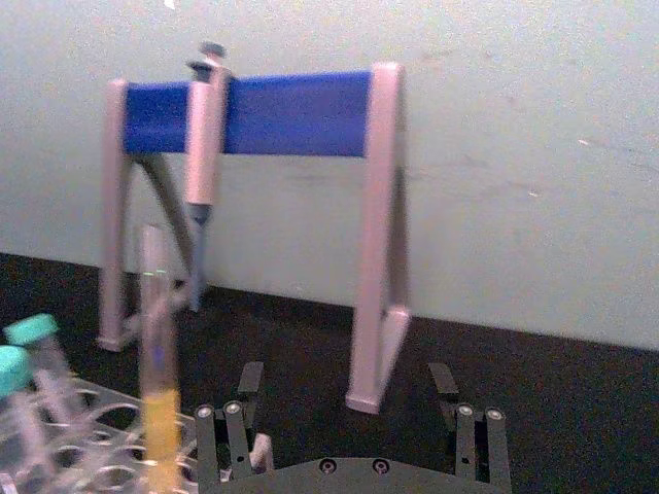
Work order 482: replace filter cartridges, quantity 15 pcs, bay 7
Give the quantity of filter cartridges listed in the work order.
15 pcs

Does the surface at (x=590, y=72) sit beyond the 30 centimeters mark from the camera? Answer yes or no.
Yes

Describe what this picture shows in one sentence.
A robot gripper faces a pipette hanging on a blue and pale stand on a black surface, with a rack of tubes at the lower left, one of them holding yellow-orange liquid.

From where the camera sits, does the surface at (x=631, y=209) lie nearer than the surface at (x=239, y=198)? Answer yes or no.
Yes

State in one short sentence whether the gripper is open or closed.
The gripper is open.

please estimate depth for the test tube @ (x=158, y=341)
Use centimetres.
22.4 centimeters

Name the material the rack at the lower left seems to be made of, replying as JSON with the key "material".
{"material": "clear plastic"}

